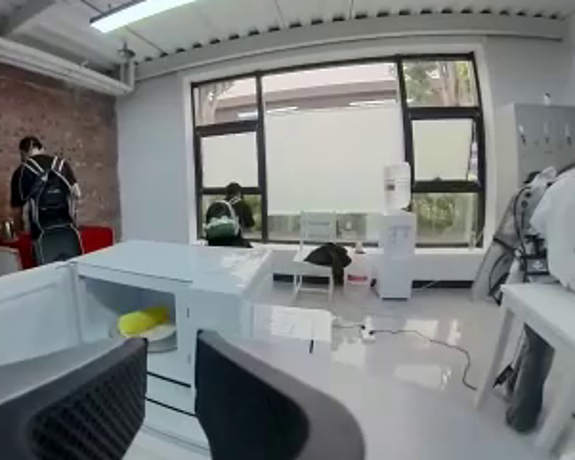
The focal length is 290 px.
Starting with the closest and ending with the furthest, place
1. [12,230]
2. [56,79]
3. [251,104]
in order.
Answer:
[12,230], [56,79], [251,104]

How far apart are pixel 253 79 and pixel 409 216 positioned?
8.124 feet

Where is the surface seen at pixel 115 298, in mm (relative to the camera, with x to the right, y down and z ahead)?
(-469, 211, 710)

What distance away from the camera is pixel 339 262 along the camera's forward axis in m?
2.865

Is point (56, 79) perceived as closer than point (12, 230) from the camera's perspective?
No

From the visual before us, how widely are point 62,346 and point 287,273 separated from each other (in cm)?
299.9

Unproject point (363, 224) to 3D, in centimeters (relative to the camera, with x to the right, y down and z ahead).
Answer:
(93.2, -6.2, 370.1)

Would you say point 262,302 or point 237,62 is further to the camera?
point 237,62

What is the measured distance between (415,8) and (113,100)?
4036 millimetres

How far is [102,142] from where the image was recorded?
3.224 meters

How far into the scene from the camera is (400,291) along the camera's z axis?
3.056 metres

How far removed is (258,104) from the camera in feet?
11.611

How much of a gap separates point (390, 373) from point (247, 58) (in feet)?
11.450

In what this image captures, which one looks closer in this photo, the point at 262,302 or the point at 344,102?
the point at 262,302

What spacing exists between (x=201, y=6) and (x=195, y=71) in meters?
1.140

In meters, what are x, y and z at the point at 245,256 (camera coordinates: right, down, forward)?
(-0.098, 0.065, 0.696)

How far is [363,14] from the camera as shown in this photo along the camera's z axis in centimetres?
276.6

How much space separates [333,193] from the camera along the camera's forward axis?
3.665 meters

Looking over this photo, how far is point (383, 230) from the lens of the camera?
3030 mm

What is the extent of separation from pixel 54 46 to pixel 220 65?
83.17 inches

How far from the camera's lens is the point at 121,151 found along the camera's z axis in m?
3.546

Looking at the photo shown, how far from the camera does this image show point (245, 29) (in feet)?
9.418

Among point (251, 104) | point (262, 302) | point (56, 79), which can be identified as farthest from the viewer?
point (251, 104)
